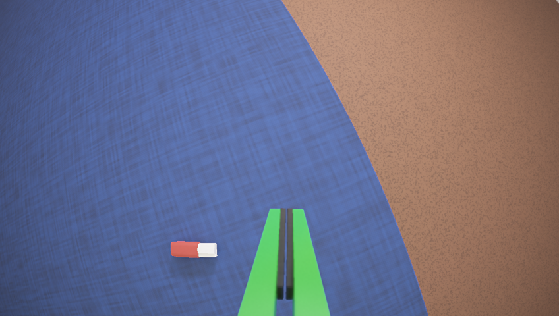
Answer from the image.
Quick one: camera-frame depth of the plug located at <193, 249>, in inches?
approx. 7.9 inches

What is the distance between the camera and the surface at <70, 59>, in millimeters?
approx. 275 millimeters

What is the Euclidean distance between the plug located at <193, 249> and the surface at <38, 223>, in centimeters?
approx. 23.6 centimeters

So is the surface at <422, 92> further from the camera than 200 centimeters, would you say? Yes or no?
no

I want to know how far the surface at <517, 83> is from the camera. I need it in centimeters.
approx. 111.0 centimeters

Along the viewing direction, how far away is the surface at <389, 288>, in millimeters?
approx. 199 millimeters

